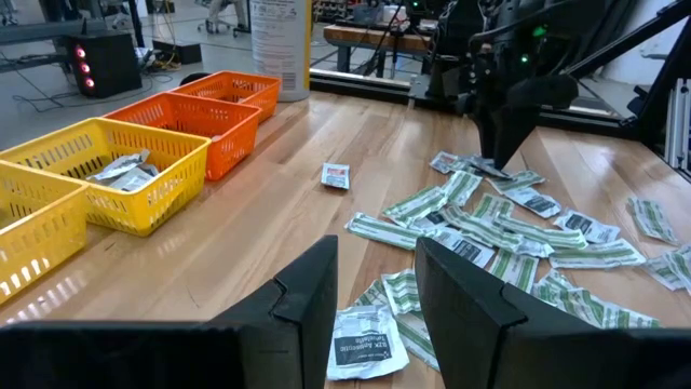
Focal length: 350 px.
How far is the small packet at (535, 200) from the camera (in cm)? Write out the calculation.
Actual size ~ 5.6 cm
Opposite edges: (514, 189), (558, 213)
Size in pixels = sqrt((558 - 514)**2 + (213 - 189)**2) = 50 px
Depth = focal length * actual size / size in pixels = 350 * 5.6 / 50 = 39.2 cm
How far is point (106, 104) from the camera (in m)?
2.878
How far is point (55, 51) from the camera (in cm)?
286.8
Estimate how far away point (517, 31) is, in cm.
40.1
